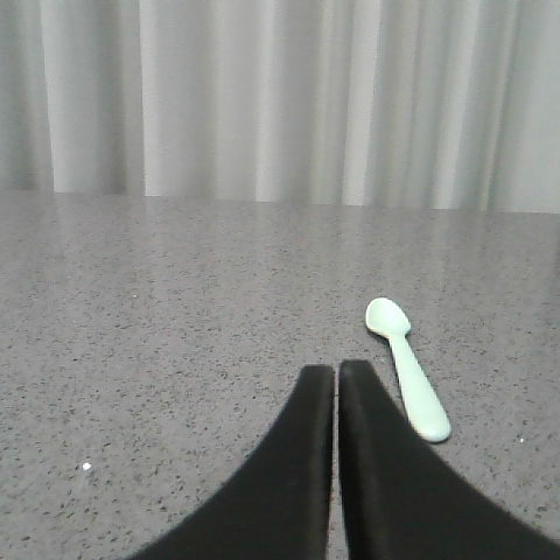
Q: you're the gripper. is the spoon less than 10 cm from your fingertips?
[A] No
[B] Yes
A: A
